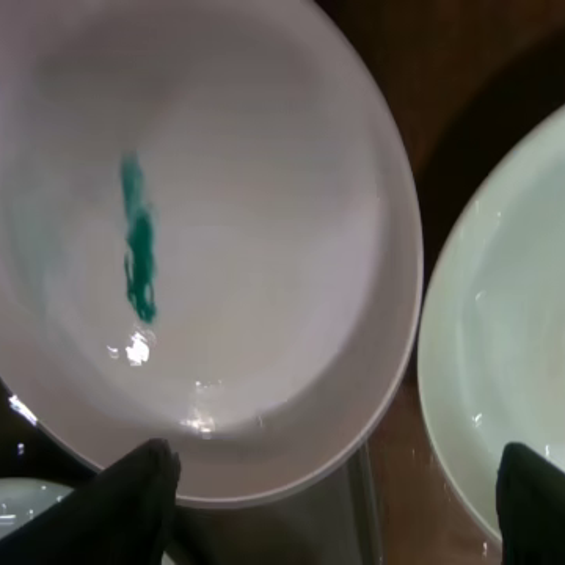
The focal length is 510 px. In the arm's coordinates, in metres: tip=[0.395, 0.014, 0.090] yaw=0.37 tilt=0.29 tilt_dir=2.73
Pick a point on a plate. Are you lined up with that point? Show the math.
Plate: pixel (174, 201)
Spot straight below the gripper: (384, 327)
Error right in the picture ≈ -0.084 m
Error up in the picture ≈ 0.040 m
Picture right, in the arm's axes = (cos(yaw), sin(yaw)) = (cos(0.37), sin(0.37)) = (0.932, 0.362)
Picture up, in the arm's axes = (-sin(yaw), cos(yaw)) = (-0.362, 0.932)
Move = error right * picture right + error up * picture up = -0.084 * (0.932, 0.362) + 0.040 * (-0.362, 0.932) = (-0.093, 0.007) m
Goal = tip + move = (0.395, 0.014) + (-0.093, 0.007) = (0.302, 0.021) m
Distance to move = sqrt((-0.093)^2 + 0.007^2) = 0.093 m
Lined up (within 0.02 m)? 0.093 >= 0.02, so no
